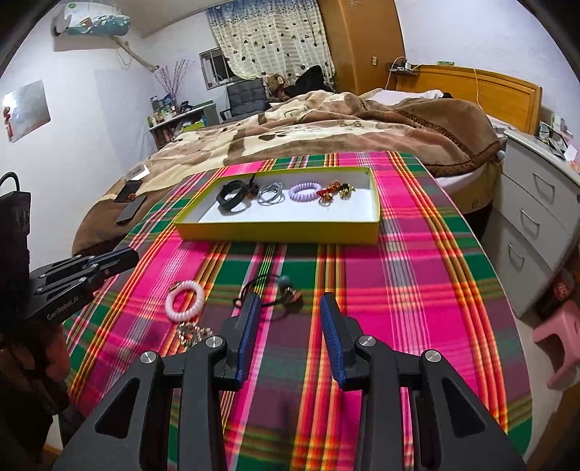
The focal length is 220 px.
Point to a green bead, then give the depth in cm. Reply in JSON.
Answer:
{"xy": [283, 281], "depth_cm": 21.4}

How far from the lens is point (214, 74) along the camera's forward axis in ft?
6.79

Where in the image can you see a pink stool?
(570,331)

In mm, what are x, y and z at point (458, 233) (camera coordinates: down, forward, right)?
(-12, 225, 217)

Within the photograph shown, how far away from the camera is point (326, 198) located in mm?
321

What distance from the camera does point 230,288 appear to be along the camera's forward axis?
23.3cm

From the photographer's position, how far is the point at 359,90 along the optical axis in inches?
62.76

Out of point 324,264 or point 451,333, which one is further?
point 324,264

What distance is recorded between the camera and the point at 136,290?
0.830 ft

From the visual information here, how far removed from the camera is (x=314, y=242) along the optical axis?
260mm

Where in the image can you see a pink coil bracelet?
(185, 299)

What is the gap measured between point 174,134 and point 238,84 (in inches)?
37.65

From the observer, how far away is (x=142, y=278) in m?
0.27

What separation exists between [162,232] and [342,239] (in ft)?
1.01

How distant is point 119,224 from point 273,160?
21.68 inches

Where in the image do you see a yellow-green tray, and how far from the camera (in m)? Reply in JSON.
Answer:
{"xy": [276, 232], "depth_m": 0.262}

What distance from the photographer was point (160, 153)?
3.429 feet

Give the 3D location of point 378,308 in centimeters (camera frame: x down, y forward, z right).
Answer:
(5.8, 18.3, 8.1)

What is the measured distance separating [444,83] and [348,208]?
5.129ft

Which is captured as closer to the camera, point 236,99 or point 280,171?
point 280,171

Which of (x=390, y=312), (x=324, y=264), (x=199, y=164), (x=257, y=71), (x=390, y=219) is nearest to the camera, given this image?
(x=390, y=312)
